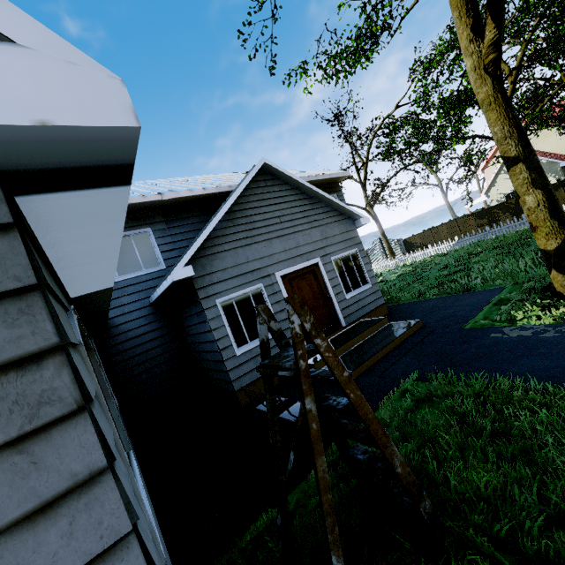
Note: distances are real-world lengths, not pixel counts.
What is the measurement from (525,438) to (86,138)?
4.12 metres

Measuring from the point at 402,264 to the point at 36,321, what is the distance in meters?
25.9

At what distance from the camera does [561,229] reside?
18.0 feet

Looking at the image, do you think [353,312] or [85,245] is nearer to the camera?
[85,245]

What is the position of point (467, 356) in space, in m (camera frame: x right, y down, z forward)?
(3.25, 1.30, 4.96)

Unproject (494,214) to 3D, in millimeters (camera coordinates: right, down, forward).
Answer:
(21020, -6774, 27969)

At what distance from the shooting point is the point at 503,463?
2580mm

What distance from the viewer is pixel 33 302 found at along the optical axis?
1.07 m

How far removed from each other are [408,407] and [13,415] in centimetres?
433

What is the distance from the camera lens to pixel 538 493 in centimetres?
236

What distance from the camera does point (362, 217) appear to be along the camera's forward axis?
31.9ft

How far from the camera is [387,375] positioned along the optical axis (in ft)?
17.6

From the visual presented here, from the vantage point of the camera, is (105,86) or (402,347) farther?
(402,347)

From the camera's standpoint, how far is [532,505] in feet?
7.11

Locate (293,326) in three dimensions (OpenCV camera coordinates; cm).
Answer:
(8, 32, 207)

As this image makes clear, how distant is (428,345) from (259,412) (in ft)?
12.6

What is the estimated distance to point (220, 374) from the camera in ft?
22.8

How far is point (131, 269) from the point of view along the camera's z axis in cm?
859

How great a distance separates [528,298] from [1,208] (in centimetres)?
868

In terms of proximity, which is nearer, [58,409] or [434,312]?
[58,409]

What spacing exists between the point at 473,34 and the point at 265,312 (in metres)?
7.02

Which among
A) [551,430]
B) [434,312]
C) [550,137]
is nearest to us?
[551,430]

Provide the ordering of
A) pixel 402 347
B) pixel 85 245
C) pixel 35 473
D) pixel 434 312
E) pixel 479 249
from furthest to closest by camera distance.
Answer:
pixel 479 249 → pixel 434 312 → pixel 402 347 → pixel 85 245 → pixel 35 473
